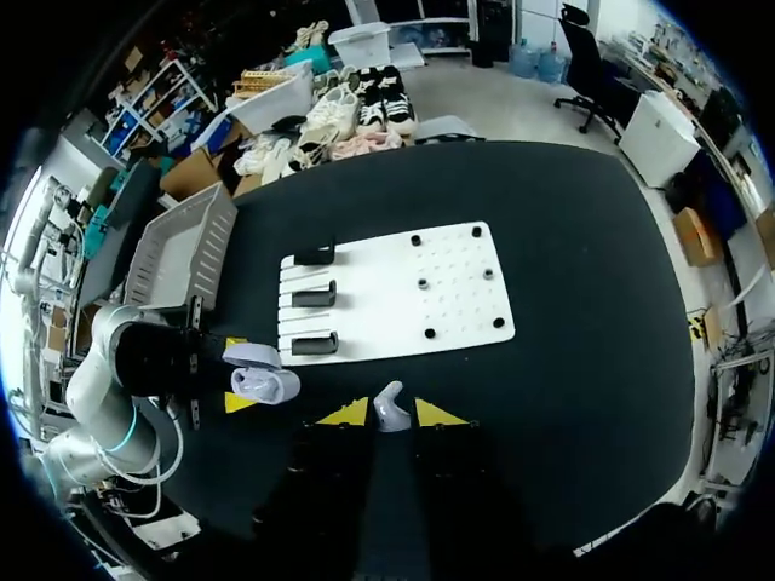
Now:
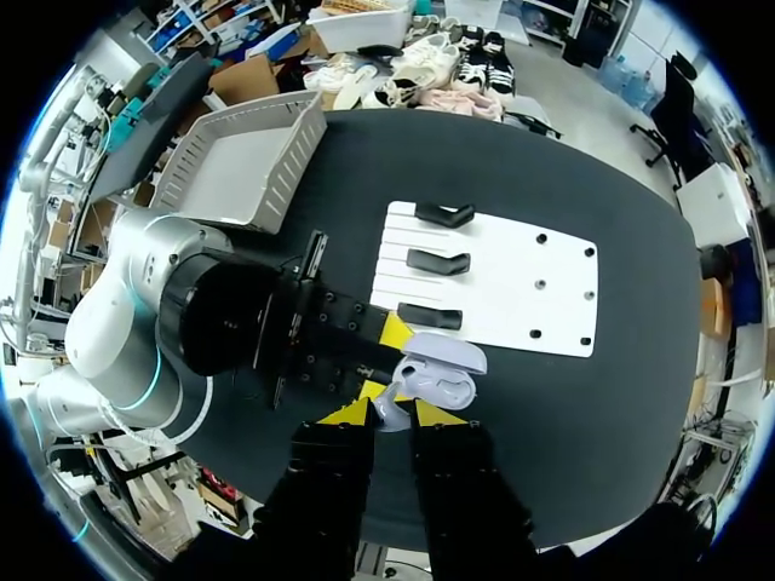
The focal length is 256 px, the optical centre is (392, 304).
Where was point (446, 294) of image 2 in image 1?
[334, 323]
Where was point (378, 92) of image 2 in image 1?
[291, 162]
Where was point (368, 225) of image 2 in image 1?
[269, 284]
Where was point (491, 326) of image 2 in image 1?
[380, 339]
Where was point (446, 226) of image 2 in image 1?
[325, 264]
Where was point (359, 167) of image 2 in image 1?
[261, 238]
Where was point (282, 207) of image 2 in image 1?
[212, 287]
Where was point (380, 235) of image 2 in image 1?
[278, 289]
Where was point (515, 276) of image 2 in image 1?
[396, 284]
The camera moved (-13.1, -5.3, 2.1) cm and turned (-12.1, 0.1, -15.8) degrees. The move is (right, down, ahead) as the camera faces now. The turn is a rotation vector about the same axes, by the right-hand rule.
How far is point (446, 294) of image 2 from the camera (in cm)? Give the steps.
Same point in image 1: (334, 323)
Lens distortion: small
Corrected for the turn = (334, 323) rotated by (12.1, -0.1, 15.8) degrees = (337, 252)
Disparity in x = 337 - 446 = -109 px
Pixels from centre = 337 - 392 = -55 px
Depth = (focal length × move right - pixels from centre × move ahead) / disparity = (256 × (-13.1) - (-55) × 2.1) / (-109) = (-3353.6 - (-115.5)) / (-109) = -3238.1 / (-109) = 29.7 cm
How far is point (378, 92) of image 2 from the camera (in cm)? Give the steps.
Same point in image 1: (291, 162)
Lens distortion: too large to triangulate
Depth ≈ 54.4 cm
